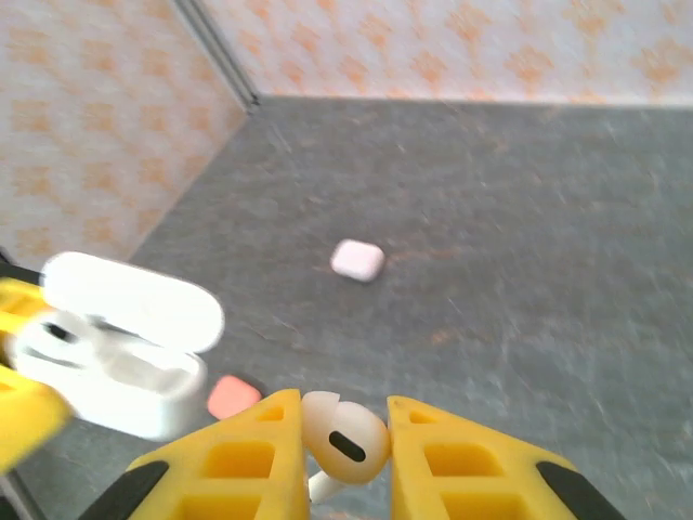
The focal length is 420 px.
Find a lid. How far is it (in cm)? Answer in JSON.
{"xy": [169, 311], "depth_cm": 13.9}
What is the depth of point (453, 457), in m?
0.07
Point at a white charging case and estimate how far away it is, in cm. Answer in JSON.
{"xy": [116, 346], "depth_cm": 13.6}
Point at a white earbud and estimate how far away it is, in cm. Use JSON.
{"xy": [344, 436], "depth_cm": 8.3}
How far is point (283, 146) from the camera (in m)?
0.71
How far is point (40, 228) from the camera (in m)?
0.67
